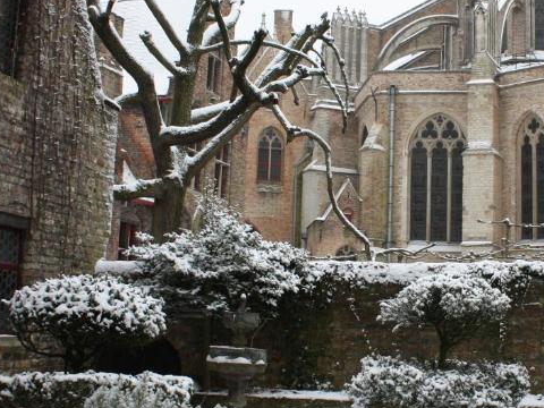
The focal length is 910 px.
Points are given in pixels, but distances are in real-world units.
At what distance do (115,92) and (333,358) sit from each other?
11205 mm

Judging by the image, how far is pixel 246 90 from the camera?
14072mm

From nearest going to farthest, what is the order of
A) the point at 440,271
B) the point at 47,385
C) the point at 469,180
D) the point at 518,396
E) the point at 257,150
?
the point at 47,385 → the point at 518,396 → the point at 440,271 → the point at 469,180 → the point at 257,150

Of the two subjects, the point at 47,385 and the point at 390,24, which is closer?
the point at 47,385

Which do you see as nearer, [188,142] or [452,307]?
[452,307]

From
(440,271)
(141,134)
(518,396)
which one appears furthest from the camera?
(141,134)

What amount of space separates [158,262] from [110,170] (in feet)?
7.27

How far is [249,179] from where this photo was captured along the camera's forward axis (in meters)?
35.8

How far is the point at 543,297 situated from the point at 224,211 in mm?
5311

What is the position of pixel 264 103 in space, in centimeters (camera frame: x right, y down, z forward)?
(-11, -158, 1438)

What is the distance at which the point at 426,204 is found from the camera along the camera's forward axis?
30.6 meters

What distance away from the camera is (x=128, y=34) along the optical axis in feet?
89.3

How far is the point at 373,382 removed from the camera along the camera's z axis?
38.9 feet

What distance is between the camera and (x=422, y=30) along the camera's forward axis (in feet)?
119

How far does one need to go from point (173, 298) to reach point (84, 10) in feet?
15.0

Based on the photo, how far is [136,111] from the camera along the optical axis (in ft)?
80.5

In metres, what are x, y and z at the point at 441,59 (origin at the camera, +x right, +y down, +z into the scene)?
(6.88, -5.89, 36.44)

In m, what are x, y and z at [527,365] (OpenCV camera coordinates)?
(4.08, 2.59, 14.31)

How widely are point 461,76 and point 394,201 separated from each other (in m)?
4.88

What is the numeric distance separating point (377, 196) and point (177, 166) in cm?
1606

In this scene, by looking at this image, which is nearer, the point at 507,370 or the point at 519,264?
the point at 507,370

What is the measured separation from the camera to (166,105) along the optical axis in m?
26.3

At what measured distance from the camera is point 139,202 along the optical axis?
23.5m
